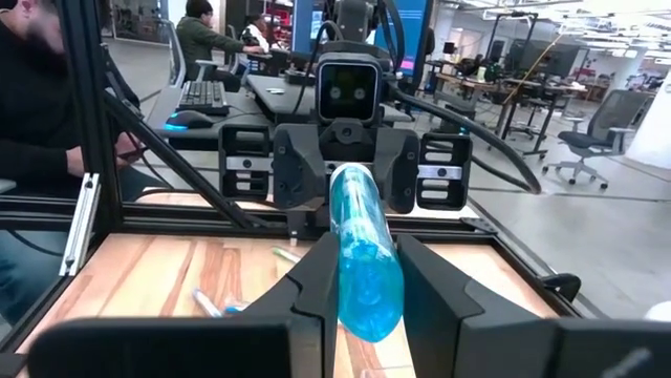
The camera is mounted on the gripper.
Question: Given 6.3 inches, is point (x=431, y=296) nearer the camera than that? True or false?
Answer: True.

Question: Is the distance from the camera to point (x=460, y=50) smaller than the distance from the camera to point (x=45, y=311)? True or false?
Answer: False.

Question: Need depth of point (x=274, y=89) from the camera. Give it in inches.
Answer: 46.6

